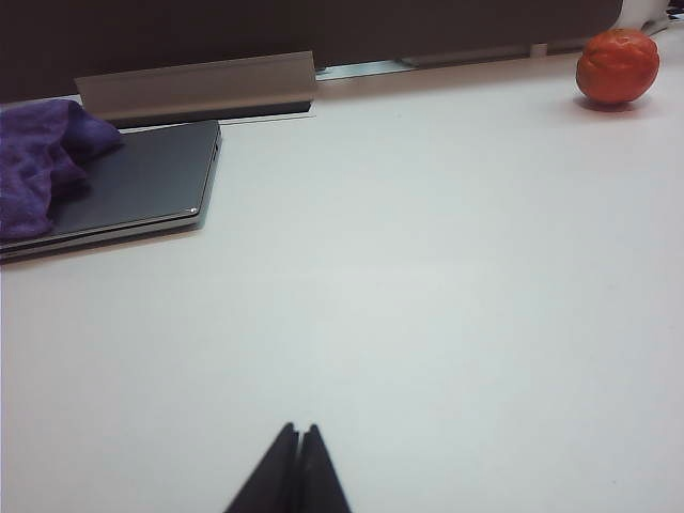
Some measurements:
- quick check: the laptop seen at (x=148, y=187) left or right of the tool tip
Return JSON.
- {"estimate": "left"}
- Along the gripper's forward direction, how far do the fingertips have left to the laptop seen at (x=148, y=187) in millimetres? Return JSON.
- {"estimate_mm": 365}
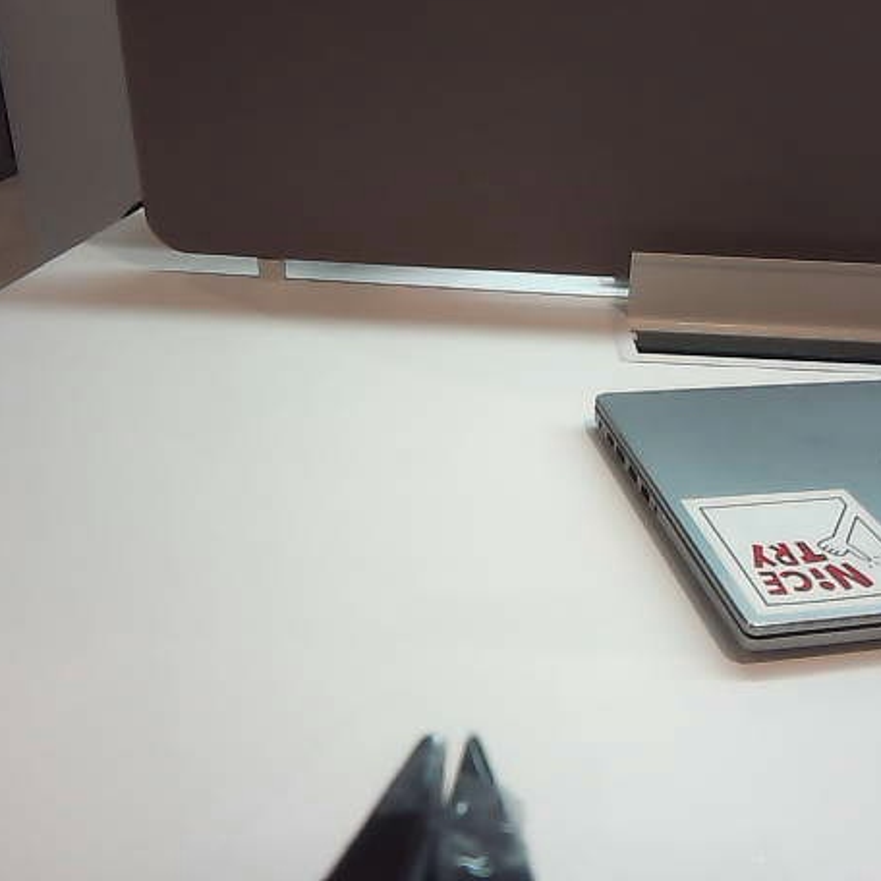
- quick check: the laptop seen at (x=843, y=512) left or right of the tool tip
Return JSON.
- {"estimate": "right"}
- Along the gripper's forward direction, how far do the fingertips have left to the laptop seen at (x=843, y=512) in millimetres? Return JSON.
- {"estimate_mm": 300}
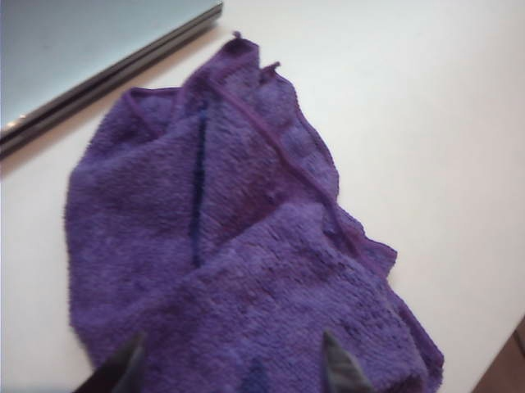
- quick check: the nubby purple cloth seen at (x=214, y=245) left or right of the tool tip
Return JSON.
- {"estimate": "left"}
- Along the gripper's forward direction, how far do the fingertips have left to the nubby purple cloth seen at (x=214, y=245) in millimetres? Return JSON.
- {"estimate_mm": 72}
